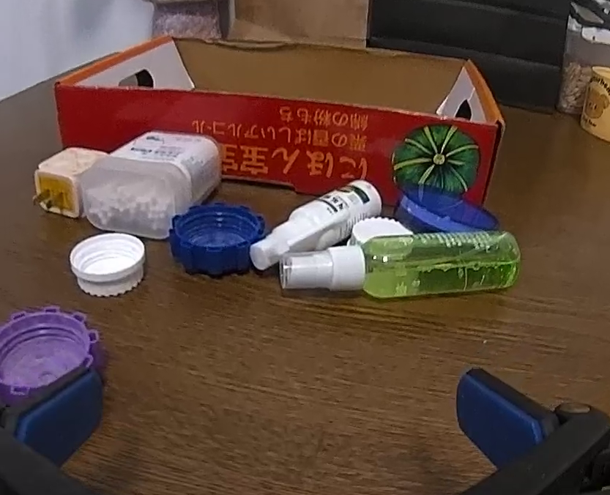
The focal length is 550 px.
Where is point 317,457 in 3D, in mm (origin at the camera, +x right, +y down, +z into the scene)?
(5, 81, 200)

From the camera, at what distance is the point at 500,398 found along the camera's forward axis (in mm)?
113

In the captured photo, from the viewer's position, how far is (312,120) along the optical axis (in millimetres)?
359

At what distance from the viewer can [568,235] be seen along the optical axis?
367 millimetres

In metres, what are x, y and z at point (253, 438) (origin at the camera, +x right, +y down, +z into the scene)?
(-0.020, 0.075, 0.205)

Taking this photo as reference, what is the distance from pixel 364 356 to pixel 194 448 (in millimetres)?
91

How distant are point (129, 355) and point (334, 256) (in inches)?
4.39

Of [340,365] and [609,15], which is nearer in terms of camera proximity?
[340,365]

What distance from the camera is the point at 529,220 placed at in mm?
383

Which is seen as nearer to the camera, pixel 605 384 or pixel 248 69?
pixel 605 384

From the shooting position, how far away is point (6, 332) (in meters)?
0.216

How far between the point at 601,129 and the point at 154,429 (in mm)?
607

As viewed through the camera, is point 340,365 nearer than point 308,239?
Yes

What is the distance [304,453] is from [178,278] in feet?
0.437

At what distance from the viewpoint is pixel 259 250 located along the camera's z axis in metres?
0.290

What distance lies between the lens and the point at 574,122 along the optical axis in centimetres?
64.1

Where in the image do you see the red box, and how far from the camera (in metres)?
(280, 140), 0.371 metres

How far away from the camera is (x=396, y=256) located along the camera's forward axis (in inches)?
10.90
